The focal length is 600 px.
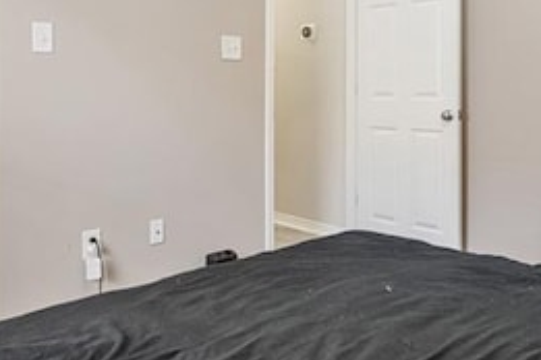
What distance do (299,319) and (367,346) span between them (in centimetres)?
17

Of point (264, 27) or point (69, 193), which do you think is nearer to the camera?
point (69, 193)

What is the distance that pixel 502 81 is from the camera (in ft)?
10.3

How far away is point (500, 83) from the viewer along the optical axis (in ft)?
10.3

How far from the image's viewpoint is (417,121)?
11.3ft

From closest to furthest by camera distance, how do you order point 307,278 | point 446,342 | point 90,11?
point 446,342 < point 307,278 < point 90,11

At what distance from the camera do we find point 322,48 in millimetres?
4156

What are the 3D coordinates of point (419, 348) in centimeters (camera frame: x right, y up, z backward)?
(27, -29, -110)

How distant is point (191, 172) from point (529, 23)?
1.93 meters

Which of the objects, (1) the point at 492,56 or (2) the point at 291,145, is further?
(2) the point at 291,145

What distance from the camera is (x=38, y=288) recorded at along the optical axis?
8.56 feet

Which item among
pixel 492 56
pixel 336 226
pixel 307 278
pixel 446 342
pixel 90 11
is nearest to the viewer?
pixel 446 342

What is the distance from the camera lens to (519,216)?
3.17 m

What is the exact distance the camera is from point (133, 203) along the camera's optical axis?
286 cm

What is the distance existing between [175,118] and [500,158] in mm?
1754

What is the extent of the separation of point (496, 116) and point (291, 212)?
1934 mm

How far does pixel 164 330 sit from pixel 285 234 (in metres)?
3.24

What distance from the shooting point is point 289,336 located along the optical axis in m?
1.15

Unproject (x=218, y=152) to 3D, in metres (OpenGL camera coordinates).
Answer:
(-0.27, 0.16, -3.15)

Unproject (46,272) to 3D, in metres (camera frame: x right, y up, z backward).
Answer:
(-0.93, -0.37, -2.62)

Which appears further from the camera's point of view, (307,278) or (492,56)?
(492,56)

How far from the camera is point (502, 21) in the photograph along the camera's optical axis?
3105mm

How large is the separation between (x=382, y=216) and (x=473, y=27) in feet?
4.18
